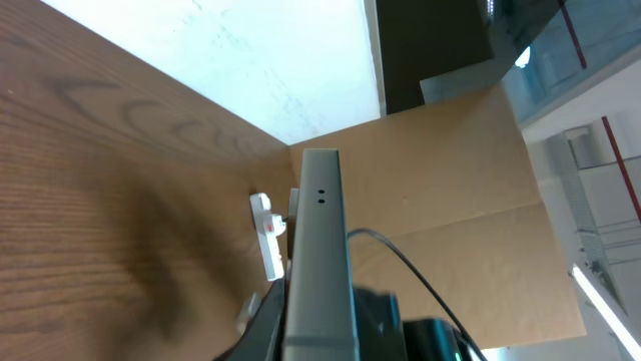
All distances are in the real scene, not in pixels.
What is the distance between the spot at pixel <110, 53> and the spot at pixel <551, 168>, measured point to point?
377.8 cm
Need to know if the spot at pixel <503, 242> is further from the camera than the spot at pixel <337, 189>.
Yes
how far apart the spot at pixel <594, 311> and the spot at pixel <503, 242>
274.7 cm
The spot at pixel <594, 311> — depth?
283.8 cm
